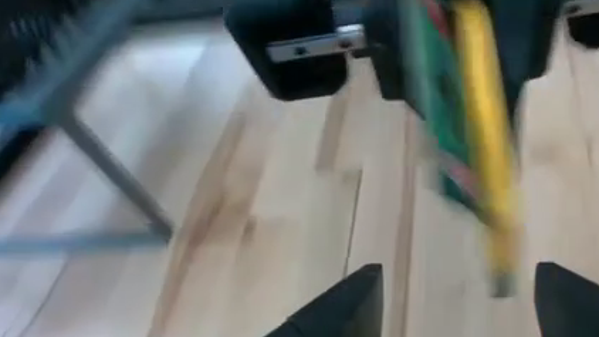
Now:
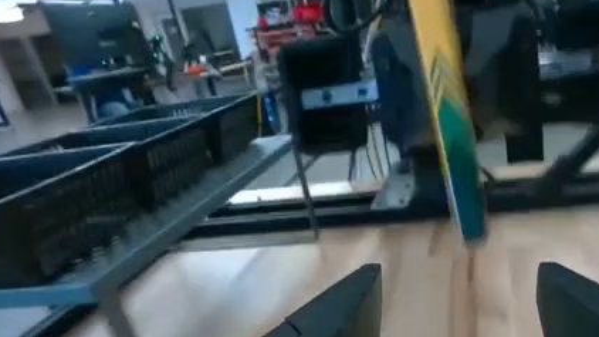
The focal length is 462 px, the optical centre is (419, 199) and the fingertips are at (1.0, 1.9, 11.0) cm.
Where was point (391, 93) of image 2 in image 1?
out of view
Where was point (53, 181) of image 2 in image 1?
out of view
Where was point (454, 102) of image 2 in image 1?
out of view
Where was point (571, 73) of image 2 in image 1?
out of view
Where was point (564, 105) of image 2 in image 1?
out of view
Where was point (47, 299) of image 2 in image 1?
out of view
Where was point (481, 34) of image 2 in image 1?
out of view
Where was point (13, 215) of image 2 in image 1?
out of view
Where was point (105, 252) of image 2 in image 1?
[38, 67]
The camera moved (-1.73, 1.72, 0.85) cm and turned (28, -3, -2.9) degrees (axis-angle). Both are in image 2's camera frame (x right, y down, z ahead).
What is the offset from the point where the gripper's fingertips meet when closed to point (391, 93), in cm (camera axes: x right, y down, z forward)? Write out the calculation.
Match in image 1: out of view, so can't triangulate
Depth: about 21.8 cm
Right of the camera = (x - centre x) * depth / focal length = (391 - 419) * 21.8 / 462 = -1.3 cm
Down from the camera = (y - centre y) * depth / focal length = (93 - 199) * 21.8 / 462 = -5.0 cm
Offset = (right, down, depth) - fingertips = (-1.3, -5.0, 21.8) - (1.0, 1.9, 11.0) = (-2.3, -6.9, 10.8) cm
If I closed now, would that point be between the fingertips? no
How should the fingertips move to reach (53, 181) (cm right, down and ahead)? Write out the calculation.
Match in image 1: out of view, so can't triangulate
Depth: about 25.9 cm
Right of the camera: about -20.9 cm
Down from the camera: about -1.0 cm
Offset = (right, down, depth) - fingertips = (-20.9, -1.0, 25.9) - (1.0, 1.9, 11.0) = (-21.9, -2.9, 14.9) cm
If I closed now, would that point be between the fingertips? no
